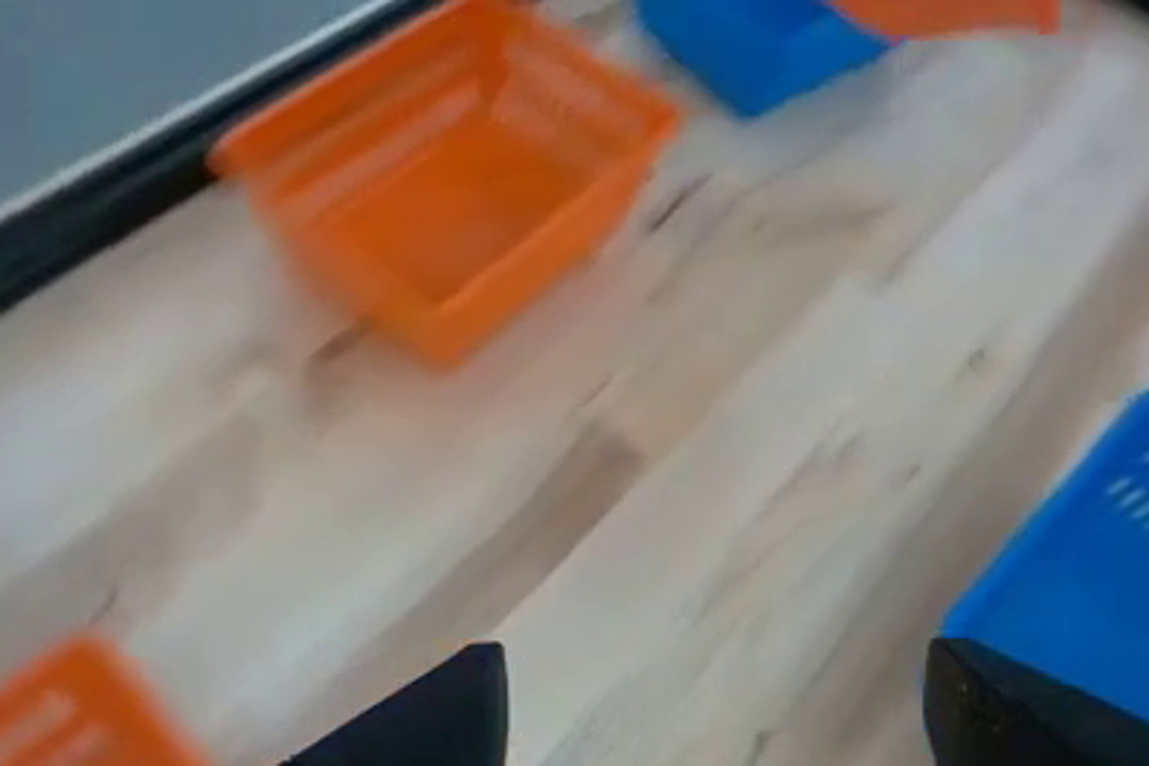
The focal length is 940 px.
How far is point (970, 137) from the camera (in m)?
0.50
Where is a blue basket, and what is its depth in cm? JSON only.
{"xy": [758, 42], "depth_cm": 43.9}
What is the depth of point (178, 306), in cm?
37.4
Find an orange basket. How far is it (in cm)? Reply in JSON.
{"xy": [442, 166], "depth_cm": 41.3}
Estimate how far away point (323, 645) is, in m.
0.33
